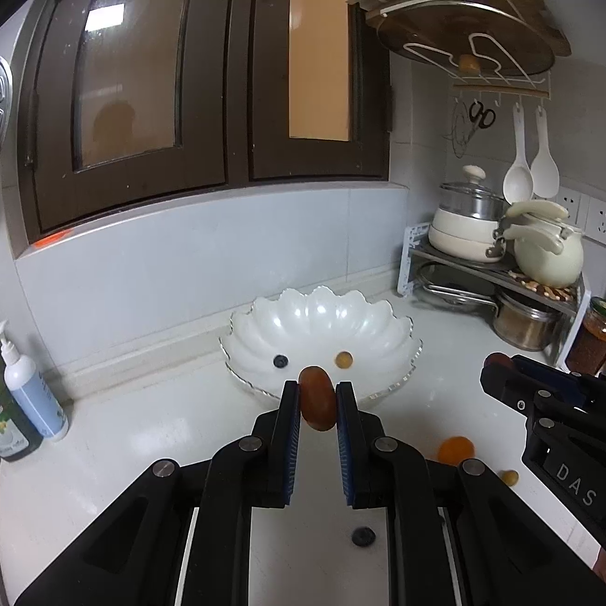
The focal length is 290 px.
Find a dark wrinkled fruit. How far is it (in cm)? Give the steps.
Position in the image: (316, 388)
Endpoints: (315, 366), (319, 430)
Size in pixels = √((319 − 315)² + (430 − 366)²) = 64 px
Actual size ≈ 2.8 cm
Distance from the camera = focal length × actual size / size in pixels = 290 × 2.8 / 64 = 12.7 cm
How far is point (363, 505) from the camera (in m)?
0.061
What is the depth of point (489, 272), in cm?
46.9
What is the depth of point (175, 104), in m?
0.330
